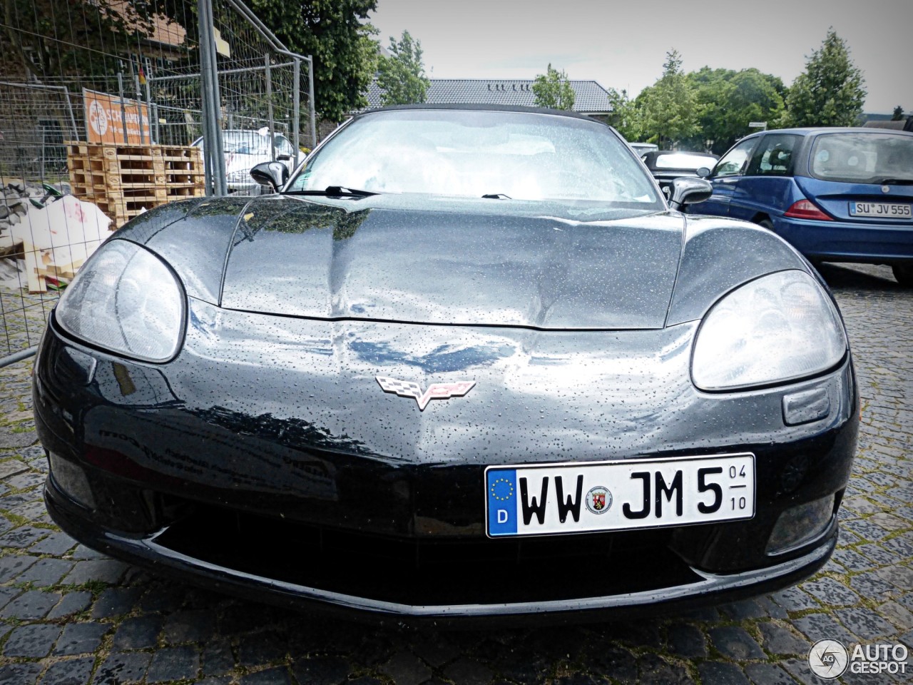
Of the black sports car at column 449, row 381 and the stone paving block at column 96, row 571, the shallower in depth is the black sports car.
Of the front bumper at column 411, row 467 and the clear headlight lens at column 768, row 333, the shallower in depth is the front bumper.
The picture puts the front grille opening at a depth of 6.5ft.
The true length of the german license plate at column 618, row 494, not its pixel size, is 1.6ft.
